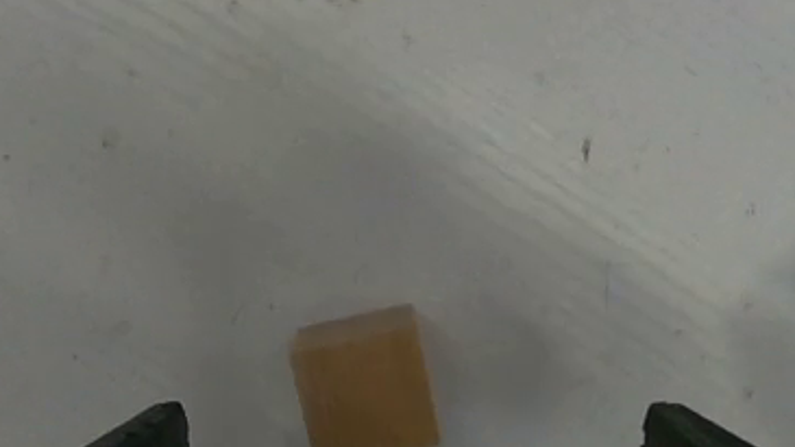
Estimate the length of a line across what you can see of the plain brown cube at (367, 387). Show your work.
True span ≈ 2.3 cm
Endpoints: (302, 402), (425, 374)
Span in the image = √((425 − 302)² + (402 − 374)²) = 126 px
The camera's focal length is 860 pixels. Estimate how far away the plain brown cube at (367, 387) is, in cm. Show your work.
Depth = focal length × true span / span in the image = 860 × 2.3 / 126 = 15.7 cm
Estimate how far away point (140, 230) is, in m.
0.17
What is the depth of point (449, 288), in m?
0.17
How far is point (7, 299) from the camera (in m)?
0.17
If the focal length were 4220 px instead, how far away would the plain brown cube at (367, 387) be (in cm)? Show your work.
Depth = focal length × true span / span in the image = 4220 × 2.3 / 126 = 77.0 cm
